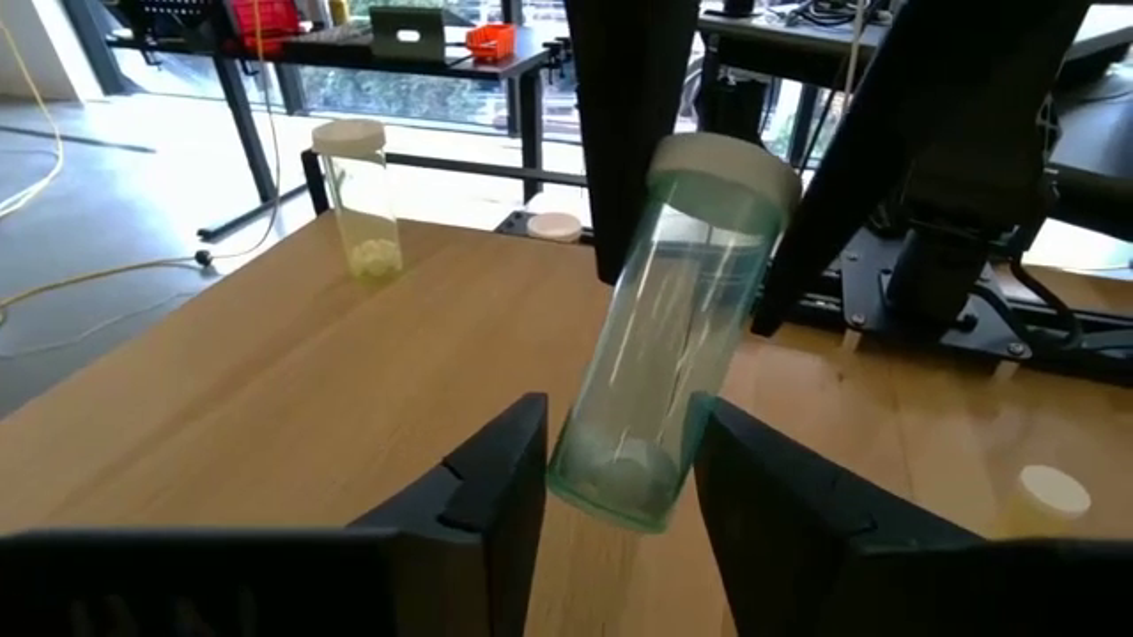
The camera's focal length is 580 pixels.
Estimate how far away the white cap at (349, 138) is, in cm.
21.2
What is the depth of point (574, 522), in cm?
14.9
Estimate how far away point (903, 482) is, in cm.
34.8
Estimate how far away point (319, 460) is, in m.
0.16
